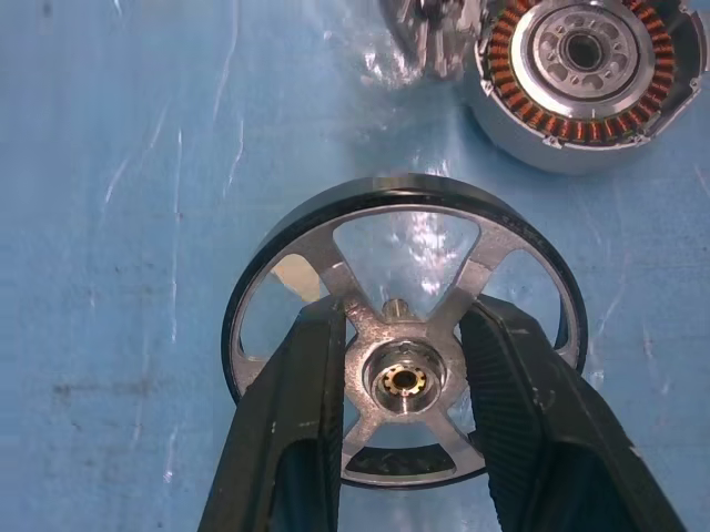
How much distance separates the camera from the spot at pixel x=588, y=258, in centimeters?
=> Roughly 19.4 cm from the viewpoint.
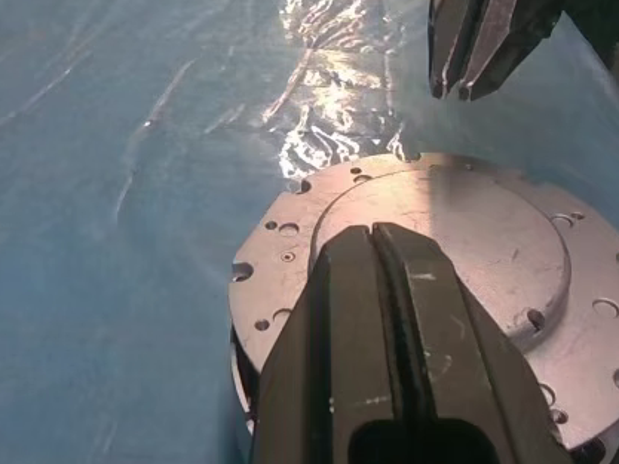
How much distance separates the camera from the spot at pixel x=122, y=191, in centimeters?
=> Roughly 21.8 cm from the viewpoint.
